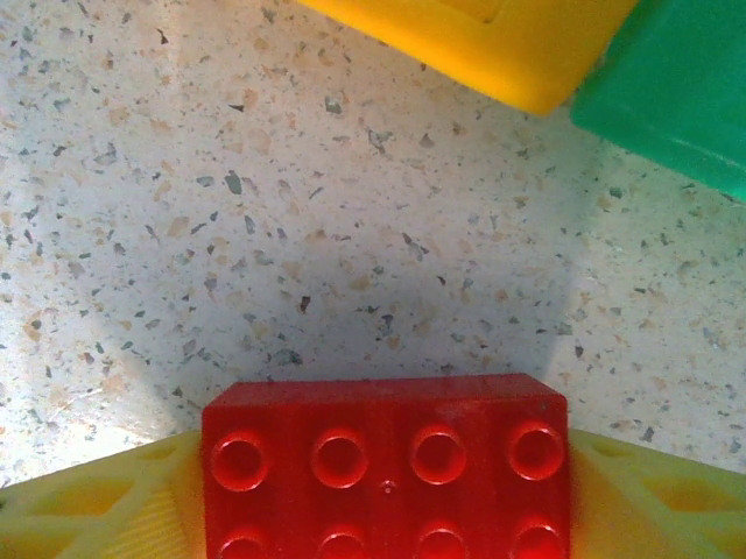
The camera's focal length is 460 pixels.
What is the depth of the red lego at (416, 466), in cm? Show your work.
Physical size ≈ 6.4 cm
Endpoints: (203, 466), (568, 466)
Apparent size = 568 - 203 = 365 px
Distance = focal length × physical size / apparent size = 460 × 6.4 / 365 = 8.1 cm
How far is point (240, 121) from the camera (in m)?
0.10
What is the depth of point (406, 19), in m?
0.07
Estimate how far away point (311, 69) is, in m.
0.10
